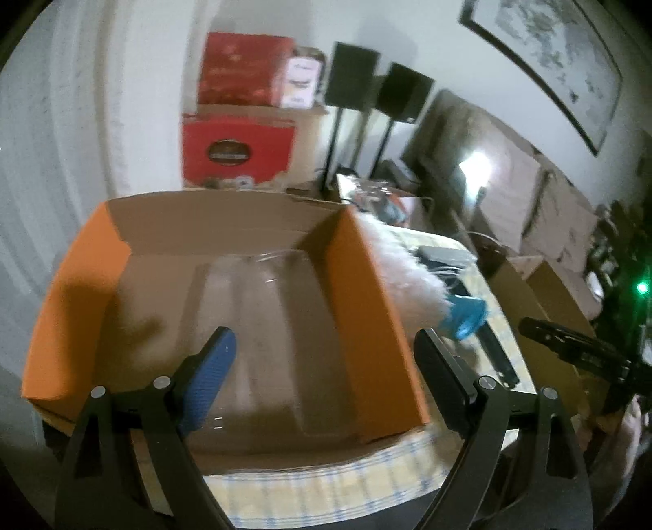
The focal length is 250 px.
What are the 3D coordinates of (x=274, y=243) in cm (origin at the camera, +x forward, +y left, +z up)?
(30.8, 6.1, 2.5)

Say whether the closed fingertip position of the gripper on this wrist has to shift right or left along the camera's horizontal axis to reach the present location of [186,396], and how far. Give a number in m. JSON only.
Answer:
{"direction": "left", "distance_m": 0.044}

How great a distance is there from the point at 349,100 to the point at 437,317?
0.71 m

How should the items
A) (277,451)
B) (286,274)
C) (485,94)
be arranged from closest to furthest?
(277,451)
(286,274)
(485,94)

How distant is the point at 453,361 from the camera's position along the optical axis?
0.261 ft

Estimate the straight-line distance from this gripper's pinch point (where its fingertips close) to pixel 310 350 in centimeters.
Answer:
13.1

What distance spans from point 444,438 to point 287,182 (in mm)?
756

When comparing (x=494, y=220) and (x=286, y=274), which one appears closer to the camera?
(x=286, y=274)

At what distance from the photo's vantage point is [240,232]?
287 mm

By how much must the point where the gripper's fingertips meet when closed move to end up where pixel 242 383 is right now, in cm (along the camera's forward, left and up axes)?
(7.7, 7.6, -7.7)

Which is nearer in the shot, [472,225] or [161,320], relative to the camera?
[161,320]

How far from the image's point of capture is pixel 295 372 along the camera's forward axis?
0.750 feet

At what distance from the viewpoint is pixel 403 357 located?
6.35 inches

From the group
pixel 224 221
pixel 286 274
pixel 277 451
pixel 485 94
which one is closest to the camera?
pixel 277 451

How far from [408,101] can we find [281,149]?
531mm

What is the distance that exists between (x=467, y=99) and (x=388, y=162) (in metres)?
0.55

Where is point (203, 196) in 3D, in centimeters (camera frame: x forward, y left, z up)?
(24.7, 13.2, 7.3)

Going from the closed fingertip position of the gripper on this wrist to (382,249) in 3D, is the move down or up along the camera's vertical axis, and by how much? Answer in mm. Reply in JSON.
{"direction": "up", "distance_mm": 51}

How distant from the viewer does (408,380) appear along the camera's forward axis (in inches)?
5.96

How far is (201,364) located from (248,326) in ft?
0.58

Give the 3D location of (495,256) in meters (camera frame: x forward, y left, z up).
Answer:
(0.553, -0.452, 0.018)

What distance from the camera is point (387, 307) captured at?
18.8 cm

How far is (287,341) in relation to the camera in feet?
0.82

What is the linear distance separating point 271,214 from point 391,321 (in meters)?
0.18

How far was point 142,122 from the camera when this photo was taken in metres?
0.27

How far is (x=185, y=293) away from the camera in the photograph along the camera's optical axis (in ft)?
0.84

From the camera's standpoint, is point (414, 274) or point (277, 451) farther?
point (414, 274)
